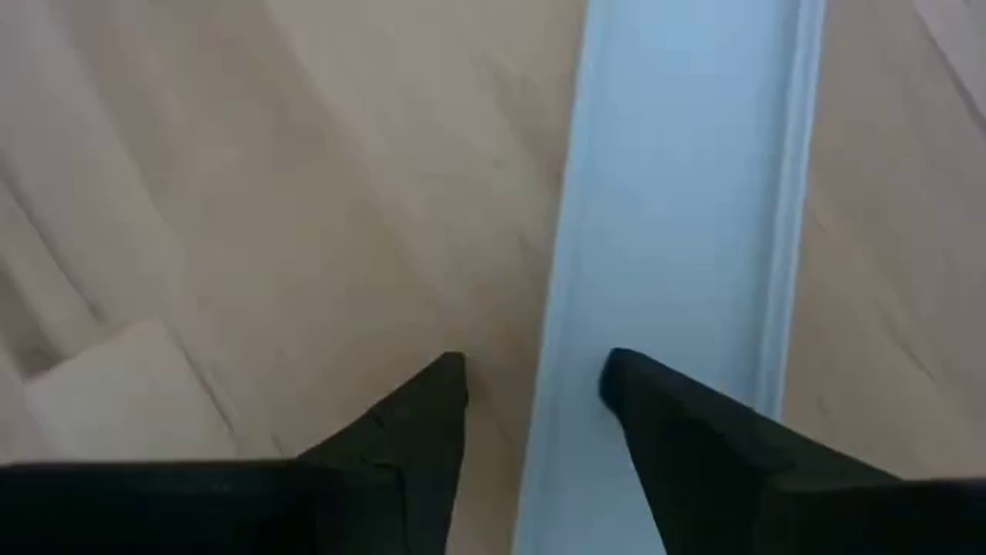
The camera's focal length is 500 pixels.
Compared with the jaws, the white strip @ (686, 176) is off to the right.
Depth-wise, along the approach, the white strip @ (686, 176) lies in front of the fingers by 2.1 centimeters.
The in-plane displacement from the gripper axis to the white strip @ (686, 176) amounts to 3.4 centimeters to the right and 3.7 centimeters up.
